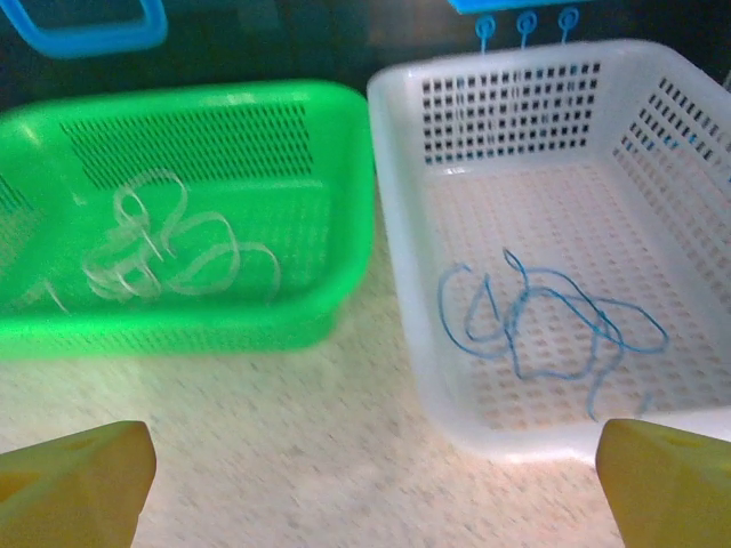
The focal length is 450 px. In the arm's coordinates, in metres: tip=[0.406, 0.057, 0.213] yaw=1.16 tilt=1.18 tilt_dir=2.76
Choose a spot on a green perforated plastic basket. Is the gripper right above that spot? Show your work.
Green perforated plastic basket: at (171, 325)
Where the gripper would land: below the image
Gap right in the image ≈ -0.120 m
Gap up in the image ≈ 0.111 m
Image right, in the arm's axes = (cos(yaw), sin(yaw)) = (cos(1.16), sin(1.16)) = (0.399, 0.917)
Image up, in the arm's axes = (-sin(yaw), cos(yaw)) = (-0.917, 0.399)
Move = gap right · image right + gap up · image up = -0.120 · (0.399, 0.917) + 0.111 · (-0.917, 0.399) = (-0.150, -0.066) m
New position = tip + move = (0.406, 0.057) + (-0.150, -0.066) = (0.256, -0.009) m
Length of the move = √((-0.150)² + (-0.066)²) = 0.164 m
Lined up (within 0.02 m)? 0.164 ≥ 0.02, so no
